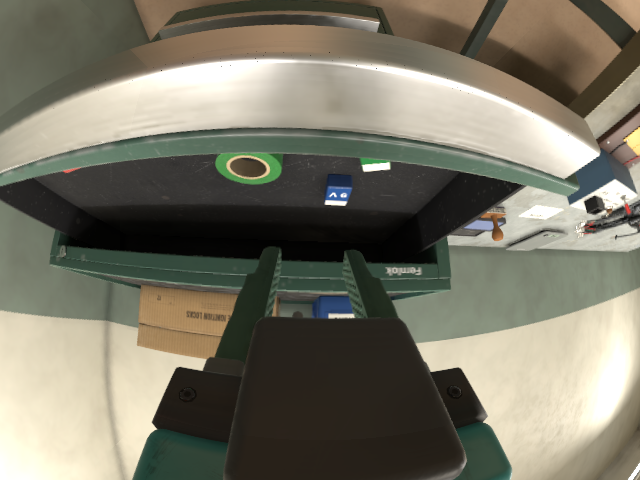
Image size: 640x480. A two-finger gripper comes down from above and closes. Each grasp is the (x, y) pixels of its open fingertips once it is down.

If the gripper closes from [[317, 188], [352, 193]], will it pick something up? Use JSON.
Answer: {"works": true}

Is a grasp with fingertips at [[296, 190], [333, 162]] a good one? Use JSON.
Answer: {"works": false, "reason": "misses"}

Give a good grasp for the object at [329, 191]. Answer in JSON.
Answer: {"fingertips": [[316, 185], [357, 187]]}

